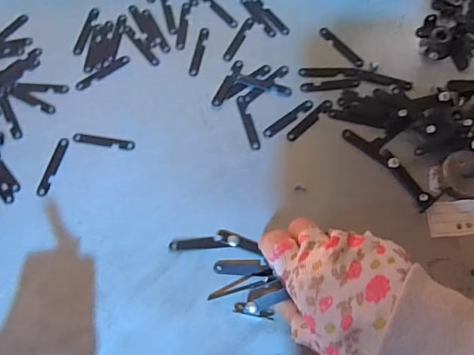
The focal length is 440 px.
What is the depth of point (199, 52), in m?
0.39
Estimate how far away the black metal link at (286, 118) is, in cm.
37.1
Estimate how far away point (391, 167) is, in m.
0.35
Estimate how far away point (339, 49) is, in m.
0.40
